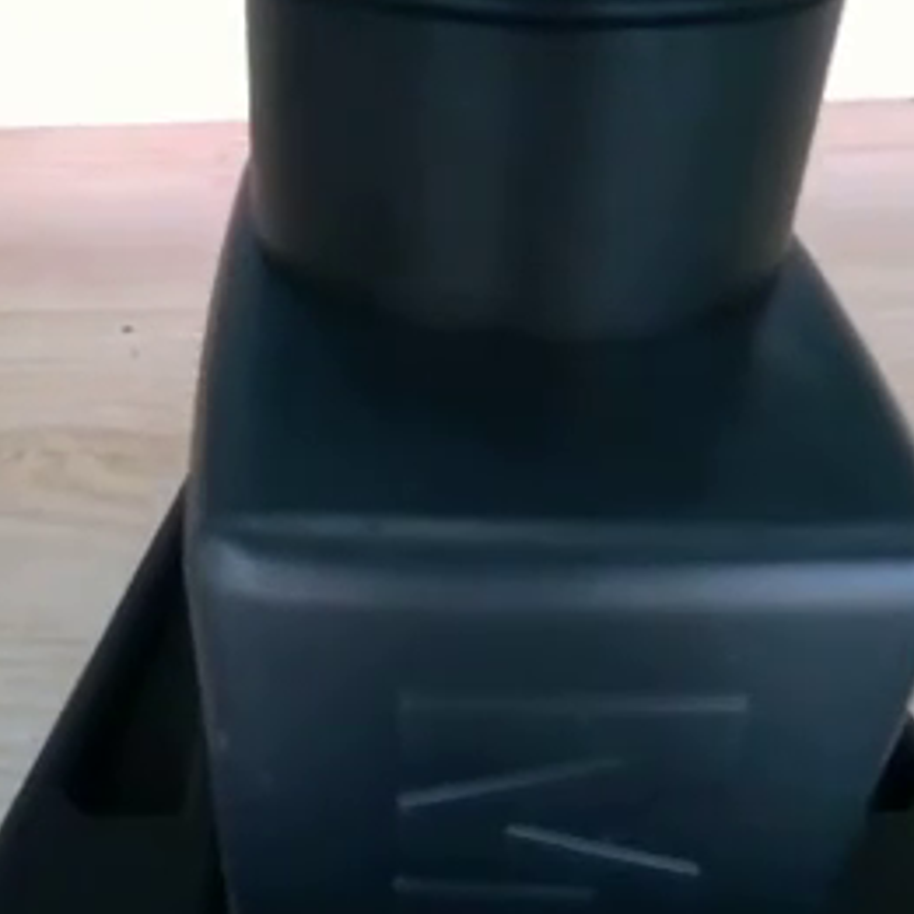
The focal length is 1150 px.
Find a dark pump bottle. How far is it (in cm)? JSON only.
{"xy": [572, 548], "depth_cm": 5.5}
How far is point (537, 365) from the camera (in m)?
0.064
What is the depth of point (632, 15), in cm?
5.5
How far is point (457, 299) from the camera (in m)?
0.064
